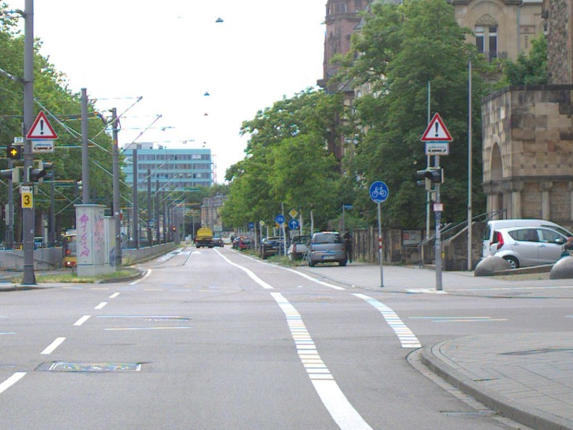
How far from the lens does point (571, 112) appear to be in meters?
70.9

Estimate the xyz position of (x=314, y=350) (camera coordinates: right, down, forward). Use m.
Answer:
(0.36, 1.72, 24.04)

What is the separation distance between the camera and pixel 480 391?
18782 mm

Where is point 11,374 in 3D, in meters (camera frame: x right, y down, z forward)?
(-2.93, 1.69, 19.88)

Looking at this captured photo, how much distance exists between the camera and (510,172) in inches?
2991

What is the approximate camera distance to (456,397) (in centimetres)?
1829

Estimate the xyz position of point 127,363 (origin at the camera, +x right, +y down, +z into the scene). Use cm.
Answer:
(-185, 172, 2174)

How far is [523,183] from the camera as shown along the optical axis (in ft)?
237

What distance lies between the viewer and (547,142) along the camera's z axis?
70818mm

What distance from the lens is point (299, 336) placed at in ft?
86.2

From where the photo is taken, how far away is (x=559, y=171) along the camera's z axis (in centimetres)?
7081

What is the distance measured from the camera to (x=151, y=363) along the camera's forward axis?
21.9 metres
